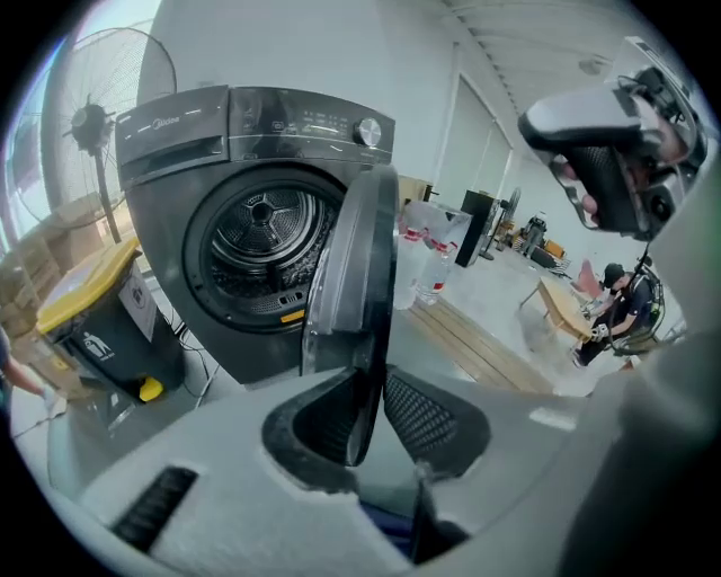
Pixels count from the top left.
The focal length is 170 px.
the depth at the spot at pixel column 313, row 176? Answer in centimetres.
Approx. 31.5 cm.
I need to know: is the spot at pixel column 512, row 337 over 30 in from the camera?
Yes.
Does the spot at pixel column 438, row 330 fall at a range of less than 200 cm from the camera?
Yes.
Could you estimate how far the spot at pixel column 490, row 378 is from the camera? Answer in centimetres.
Approx. 78.1 cm.
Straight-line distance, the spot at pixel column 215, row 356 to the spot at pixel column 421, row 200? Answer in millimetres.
Approx. 1973 mm.
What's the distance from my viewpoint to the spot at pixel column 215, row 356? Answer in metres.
Approx. 0.397 m.
